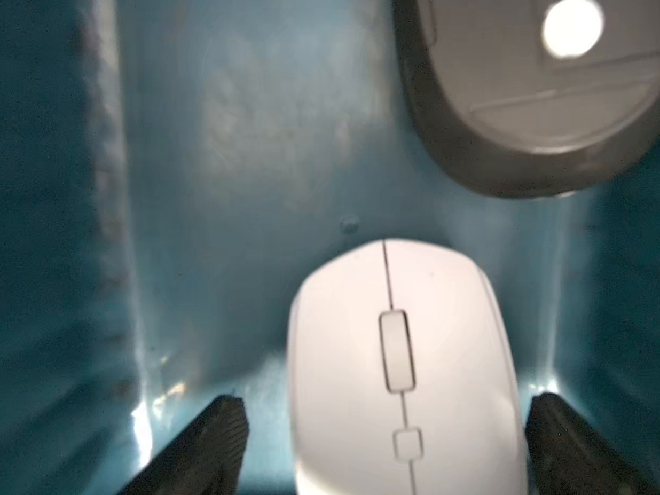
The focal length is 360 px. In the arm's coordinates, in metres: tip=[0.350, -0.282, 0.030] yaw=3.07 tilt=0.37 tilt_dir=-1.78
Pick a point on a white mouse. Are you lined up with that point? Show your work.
White mouse: at (402, 388)
Where the gripper would land: (382, 411)
Error right in the image: about 0.004 m
Error up in the image: about 0.012 m
Image right, in the arm's axes = (cos(yaw), sin(yaw)) = (cos(3.07), sin(3.07)) = (-0.997, 0.072)
Image up, in the arm's axes = (-sin(yaw), cos(yaw)) = (-0.072, -0.997)
Move = error right * image right + error up * image up = 0.004 * (-0.997, 0.072) + 0.012 * (-0.072, -0.997) = (-0.005, -0.012) m
Target = tip + move = (0.350, -0.282) + (-0.005, -0.012) = (0.345, -0.294) m
Distance to move = sqrt((-0.005)^2 + (-0.012)^2) = 0.013 m
Lined up (within 0.02 m)? 0.013 < 0.02, so yes
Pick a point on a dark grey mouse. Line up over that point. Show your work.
Dark grey mouse: at (536, 45)
Where the gripper would land: (382, 411)
Error right in the image: about 0.029 m
Error up in the image: about 0.082 m
Image right, in the arm's axes = (cos(yaw), sin(yaw)) = (cos(3.07), sin(3.07)) = (-0.997, 0.072)
Image up, in the arm's axes = (-sin(yaw), cos(yaw)) = (-0.072, -0.997)
Move = error right * image right + error up * image up = 0.029 * (-0.997, 0.072) + 0.082 * (-0.072, -0.997) = (-0.035, -0.080) m
Target = tip + move = (0.350, -0.282) + (-0.035, -0.080) = (0.315, -0.362) m
Distance to move = sqrt((-0.035)^2 + (-0.080)^2) = 0.087 m
Lined up before moving (within 0.02 m)? 0.087 >= 0.02, so no
